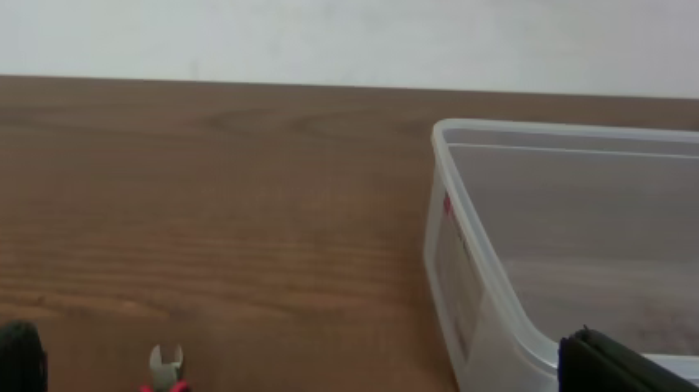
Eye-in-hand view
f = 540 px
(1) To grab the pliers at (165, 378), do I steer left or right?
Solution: Hmm, left.
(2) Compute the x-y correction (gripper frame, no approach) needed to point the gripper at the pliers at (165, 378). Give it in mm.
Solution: It's 72 mm left and 148 mm down in the gripper's frame.
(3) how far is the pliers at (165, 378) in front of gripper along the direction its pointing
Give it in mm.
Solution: Approximately 129 mm.
